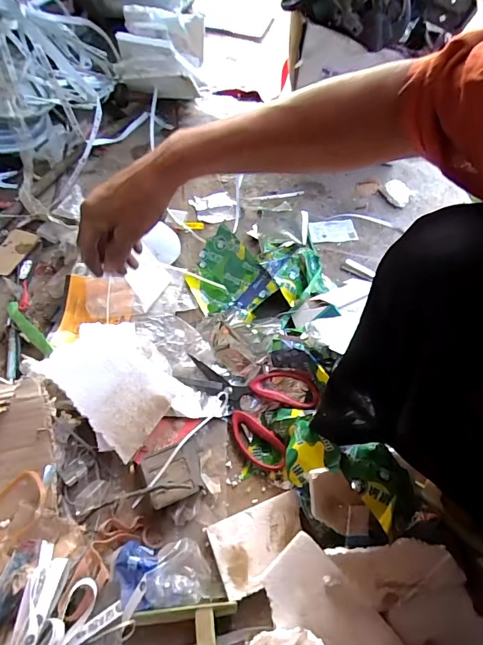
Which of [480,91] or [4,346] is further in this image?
[4,346]

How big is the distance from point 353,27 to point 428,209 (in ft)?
1.217

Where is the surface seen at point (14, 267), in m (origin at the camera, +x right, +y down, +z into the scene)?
(-0.391, -0.094, 0.695)

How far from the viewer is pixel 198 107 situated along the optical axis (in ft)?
3.169

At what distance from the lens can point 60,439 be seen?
1.829 feet

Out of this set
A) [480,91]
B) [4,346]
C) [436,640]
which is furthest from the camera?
[4,346]

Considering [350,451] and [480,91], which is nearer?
[480,91]

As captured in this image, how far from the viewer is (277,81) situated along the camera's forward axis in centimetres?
141.4

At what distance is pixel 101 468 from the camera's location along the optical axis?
538 millimetres

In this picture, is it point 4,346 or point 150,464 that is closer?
point 150,464

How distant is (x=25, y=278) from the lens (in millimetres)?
683

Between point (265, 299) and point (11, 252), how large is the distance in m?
0.456

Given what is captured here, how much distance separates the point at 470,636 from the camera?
44.4 cm

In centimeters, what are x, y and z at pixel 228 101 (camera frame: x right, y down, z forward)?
(-3.3, -54.8, 100.2)

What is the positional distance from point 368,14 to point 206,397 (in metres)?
0.672

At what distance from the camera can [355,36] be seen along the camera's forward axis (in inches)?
26.77

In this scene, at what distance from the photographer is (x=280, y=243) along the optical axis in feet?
2.476

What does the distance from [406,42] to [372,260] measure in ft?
1.278

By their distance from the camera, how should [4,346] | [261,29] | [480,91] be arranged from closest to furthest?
[480,91], [4,346], [261,29]

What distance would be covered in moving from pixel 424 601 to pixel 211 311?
0.475 m

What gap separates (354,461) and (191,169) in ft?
1.234

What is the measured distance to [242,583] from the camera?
1.550 feet

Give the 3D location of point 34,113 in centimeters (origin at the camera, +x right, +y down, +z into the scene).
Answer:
(-42.1, -42.3, 82.0)
